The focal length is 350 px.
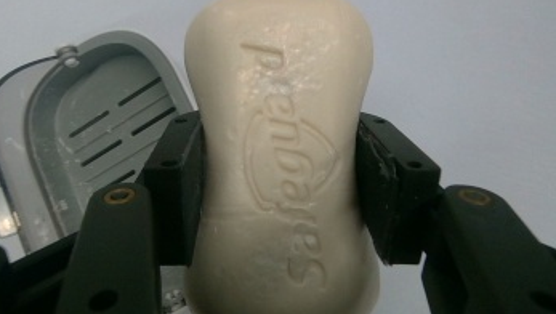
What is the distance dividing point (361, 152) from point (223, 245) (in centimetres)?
4.5

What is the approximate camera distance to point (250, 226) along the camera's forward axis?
8.8 cm

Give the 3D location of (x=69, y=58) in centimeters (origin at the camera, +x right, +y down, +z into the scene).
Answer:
(-9.4, -4.4, 14.8)

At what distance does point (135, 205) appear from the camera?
70mm

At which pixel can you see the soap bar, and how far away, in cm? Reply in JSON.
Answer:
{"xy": [279, 154], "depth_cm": 9.0}

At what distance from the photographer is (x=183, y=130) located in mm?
94

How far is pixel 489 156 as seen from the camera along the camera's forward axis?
0.21 metres

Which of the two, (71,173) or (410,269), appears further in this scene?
(410,269)

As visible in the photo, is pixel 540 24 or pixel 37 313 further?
pixel 540 24

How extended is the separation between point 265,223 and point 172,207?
2.4cm

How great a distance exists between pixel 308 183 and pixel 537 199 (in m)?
0.18

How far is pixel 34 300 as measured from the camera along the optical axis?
0.06 metres

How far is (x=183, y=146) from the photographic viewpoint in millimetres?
84

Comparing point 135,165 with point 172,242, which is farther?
point 135,165

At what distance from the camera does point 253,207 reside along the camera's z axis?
8.9 cm

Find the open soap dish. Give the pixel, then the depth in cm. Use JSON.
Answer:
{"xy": [87, 136], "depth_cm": 16.0}

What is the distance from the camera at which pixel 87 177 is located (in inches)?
6.35

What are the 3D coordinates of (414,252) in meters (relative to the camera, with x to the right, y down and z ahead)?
(0.032, 0.022, 0.084)

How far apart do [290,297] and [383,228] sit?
2.8 cm
